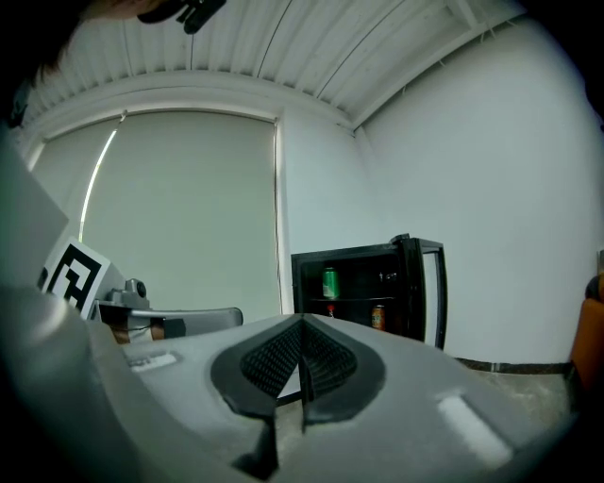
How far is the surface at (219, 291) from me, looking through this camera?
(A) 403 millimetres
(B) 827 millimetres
(B) 827 millimetres
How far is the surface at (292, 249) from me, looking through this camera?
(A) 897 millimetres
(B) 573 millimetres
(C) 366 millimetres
(A) 897 millimetres
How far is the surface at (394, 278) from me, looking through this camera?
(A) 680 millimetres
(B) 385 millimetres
(B) 385 millimetres
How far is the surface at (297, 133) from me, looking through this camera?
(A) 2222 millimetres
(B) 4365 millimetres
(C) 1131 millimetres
(C) 1131 millimetres
